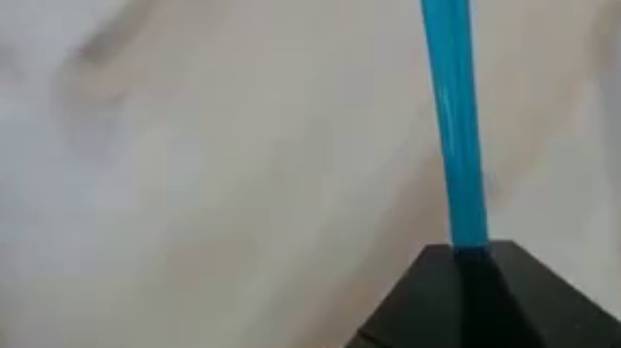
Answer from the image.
Input: Distance from camera: which is greater, the spot at (44, 76) or the spot at (414, 329)?
Output: spot at (44, 76)
Input: camera to the spot at (35, 277) distance pls
Report lengths in cm. Just the number.
Output: 20.0
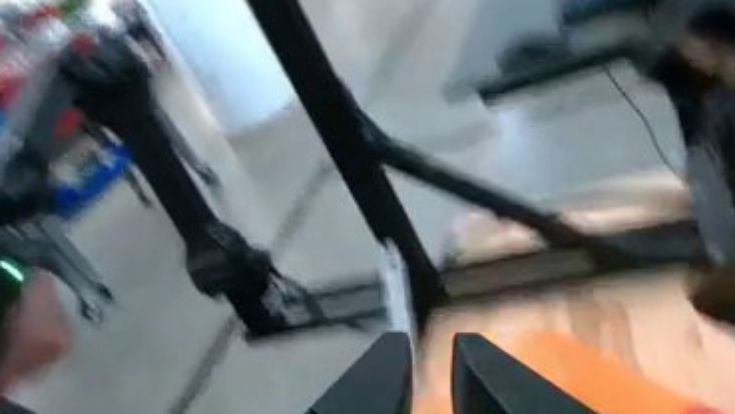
Input: Distance from camera: which is greater, the spot at (590, 100) or the spot at (465, 283)?
Output: spot at (590, 100)
Input: camera to the spot at (694, 239) distance pls
Report lengths in cm. Just the number.
Output: 64.0
